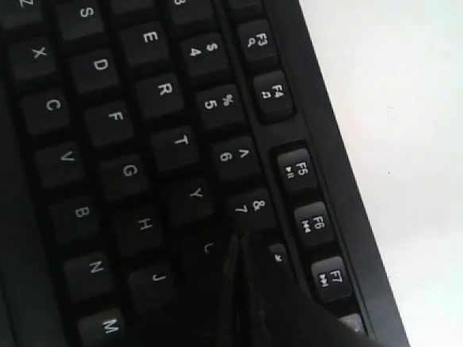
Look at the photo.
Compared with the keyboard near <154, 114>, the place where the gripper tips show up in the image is lower.
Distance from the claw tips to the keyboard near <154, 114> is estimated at 6.2 cm.
